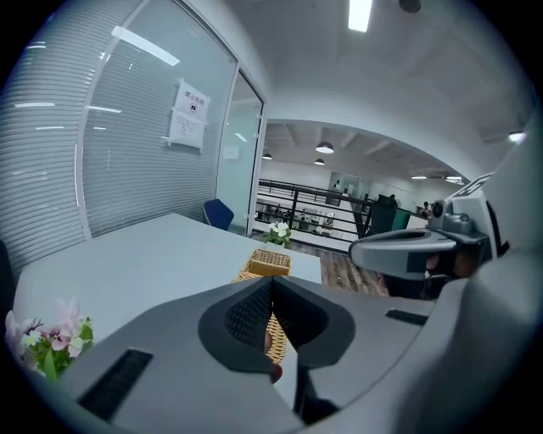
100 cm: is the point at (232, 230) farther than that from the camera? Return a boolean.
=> True
